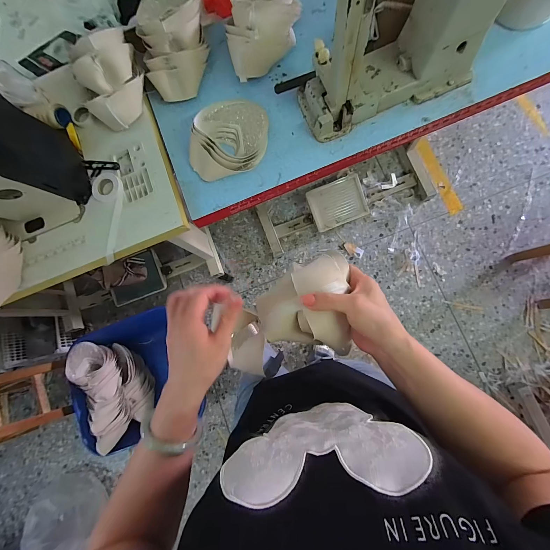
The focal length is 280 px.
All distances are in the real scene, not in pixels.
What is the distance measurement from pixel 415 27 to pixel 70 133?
80.2cm

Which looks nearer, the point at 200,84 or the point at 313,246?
the point at 200,84

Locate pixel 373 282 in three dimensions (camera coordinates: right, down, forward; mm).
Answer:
(120, 10, 338)

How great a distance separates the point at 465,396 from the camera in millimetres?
300

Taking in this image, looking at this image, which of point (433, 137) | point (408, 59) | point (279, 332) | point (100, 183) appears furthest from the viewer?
point (433, 137)

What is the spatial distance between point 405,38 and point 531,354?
53.40 inches

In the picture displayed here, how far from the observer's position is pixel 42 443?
56.02 inches

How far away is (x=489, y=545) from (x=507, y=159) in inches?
66.76

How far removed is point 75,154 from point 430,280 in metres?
1.403

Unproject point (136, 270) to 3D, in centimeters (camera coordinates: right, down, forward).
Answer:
(-51.3, -1.6, 103.0)

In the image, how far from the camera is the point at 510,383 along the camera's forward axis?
1.189 metres

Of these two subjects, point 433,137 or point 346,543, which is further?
point 433,137

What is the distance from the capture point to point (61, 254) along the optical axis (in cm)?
66.9

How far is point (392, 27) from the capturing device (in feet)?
2.007

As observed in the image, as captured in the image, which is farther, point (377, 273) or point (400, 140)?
point (377, 273)

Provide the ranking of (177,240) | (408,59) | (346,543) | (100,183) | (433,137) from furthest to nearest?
(433,137) > (177,240) > (100,183) > (408,59) > (346,543)

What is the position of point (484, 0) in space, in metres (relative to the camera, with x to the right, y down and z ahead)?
(0.356, -0.466, 0.473)

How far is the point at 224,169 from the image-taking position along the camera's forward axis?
2.136ft

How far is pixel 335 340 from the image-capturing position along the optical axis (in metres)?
0.364

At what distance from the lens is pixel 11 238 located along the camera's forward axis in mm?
693

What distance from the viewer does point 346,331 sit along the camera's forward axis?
0.366 m

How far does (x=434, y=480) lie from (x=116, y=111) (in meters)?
0.844

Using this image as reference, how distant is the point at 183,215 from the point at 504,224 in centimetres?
145.7
